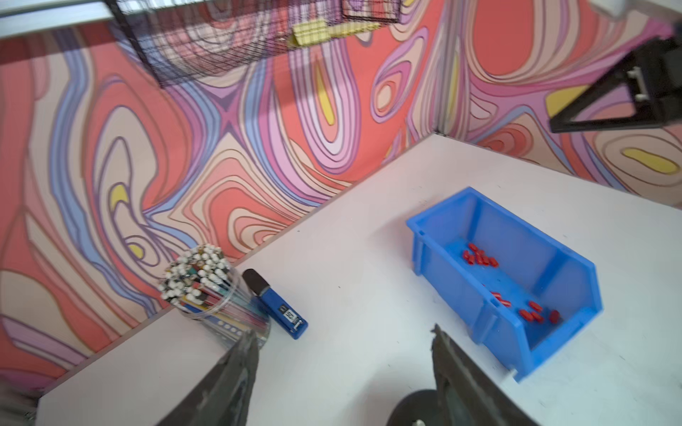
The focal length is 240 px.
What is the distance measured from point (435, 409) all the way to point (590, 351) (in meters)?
0.282

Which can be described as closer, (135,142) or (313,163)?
(135,142)

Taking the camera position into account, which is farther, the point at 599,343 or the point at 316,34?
the point at 599,343

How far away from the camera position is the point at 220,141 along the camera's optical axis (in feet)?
1.543

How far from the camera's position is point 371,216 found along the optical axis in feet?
2.001

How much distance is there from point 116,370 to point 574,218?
3.071 ft

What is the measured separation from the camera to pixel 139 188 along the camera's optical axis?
41.7cm

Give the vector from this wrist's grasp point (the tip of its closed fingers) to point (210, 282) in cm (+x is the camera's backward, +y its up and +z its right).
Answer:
(-20.5, -3.6, -16.7)

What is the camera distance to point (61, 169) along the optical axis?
1.144 feet

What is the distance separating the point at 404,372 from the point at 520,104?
2.402 ft

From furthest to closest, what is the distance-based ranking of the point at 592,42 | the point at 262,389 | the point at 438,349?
the point at 592,42 → the point at 262,389 → the point at 438,349

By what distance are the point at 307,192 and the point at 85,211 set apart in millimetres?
420

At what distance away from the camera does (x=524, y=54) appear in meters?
0.618

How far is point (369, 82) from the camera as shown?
63.8 centimetres

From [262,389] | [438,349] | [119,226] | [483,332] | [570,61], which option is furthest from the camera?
[570,61]

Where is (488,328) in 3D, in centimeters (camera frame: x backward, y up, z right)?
(-33.6, -15.8, 20.6)

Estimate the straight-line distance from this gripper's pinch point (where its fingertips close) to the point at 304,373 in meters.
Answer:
0.348

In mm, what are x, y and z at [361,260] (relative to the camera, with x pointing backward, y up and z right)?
(-516, -104, 41)

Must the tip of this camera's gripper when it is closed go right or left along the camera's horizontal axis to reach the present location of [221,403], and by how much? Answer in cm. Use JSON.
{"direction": "left", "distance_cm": 3.6}

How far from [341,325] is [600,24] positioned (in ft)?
2.556

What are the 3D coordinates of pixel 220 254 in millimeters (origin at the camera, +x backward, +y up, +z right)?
(-330, -58, -169)

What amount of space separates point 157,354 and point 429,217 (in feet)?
1.796

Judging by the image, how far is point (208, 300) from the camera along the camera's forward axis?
306mm

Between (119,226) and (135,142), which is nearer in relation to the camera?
(135,142)

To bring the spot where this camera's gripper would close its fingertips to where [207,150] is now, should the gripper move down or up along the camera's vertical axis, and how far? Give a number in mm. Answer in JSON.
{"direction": "up", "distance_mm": 157}

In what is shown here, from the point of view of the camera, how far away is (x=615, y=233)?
1.541 feet

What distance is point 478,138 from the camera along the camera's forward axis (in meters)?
0.828
